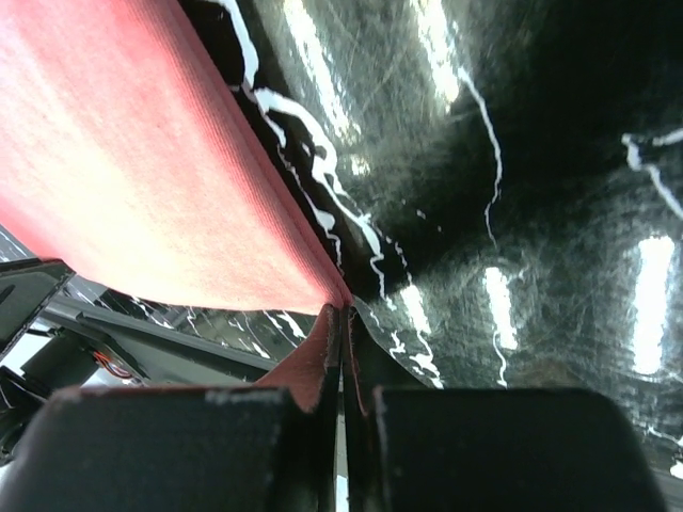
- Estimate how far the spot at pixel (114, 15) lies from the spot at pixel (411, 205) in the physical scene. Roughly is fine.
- Best guess: 8 cm.
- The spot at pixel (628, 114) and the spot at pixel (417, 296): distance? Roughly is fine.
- Close to 8 cm.
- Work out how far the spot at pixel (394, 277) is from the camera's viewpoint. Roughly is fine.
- Estimated at 13 cm.
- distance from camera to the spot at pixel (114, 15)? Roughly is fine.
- Its depth is about 10 cm.
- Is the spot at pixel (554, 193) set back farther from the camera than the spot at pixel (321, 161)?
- No.
